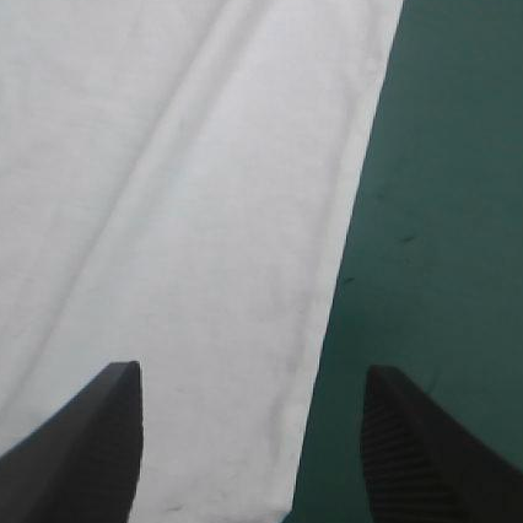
Query: Is the fabric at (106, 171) found on the right side of the jaws from the camera's view? Reply YES or NO.
Result: NO
Query: By how much should the gripper move forward to bring its tips level with the fabric, in millimetres? Just the number.
Result: 170
